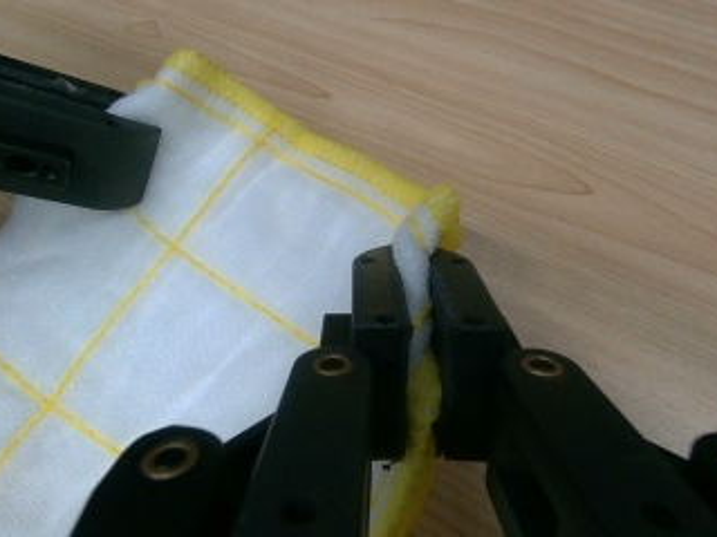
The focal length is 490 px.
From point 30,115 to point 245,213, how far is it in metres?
0.050

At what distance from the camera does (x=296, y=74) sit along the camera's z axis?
19.2cm

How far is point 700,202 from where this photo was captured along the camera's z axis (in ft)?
0.469

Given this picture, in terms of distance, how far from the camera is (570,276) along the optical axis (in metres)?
0.137

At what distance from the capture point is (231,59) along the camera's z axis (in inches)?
7.91

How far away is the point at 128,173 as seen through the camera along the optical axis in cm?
10.3

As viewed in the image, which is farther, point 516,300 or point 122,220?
point 516,300

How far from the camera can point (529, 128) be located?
164 mm

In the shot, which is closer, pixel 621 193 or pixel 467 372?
pixel 467 372

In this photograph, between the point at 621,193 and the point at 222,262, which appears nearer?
the point at 222,262

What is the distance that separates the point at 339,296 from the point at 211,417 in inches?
1.36

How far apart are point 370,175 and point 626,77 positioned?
11.6 cm

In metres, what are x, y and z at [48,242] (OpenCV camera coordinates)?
(-0.075, -0.006, 0.116)

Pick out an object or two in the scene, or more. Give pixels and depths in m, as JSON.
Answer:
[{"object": "towel", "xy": [164, 303], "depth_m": 0.105}]

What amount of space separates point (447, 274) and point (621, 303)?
69mm

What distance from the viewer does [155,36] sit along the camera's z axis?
216mm

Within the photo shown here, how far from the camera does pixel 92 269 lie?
0.112 meters

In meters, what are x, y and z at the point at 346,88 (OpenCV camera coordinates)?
(-0.005, -0.068, 0.184)
